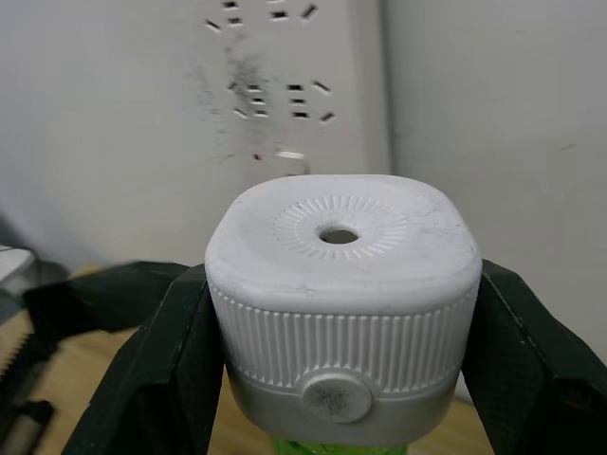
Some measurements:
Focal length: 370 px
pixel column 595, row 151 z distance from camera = 14.5 centimetres
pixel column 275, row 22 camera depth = 15.6 centimetres
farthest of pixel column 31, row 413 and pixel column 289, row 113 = pixel column 289, row 113
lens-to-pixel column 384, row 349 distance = 6.5 centimetres
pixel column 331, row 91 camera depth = 16.1 centimetres
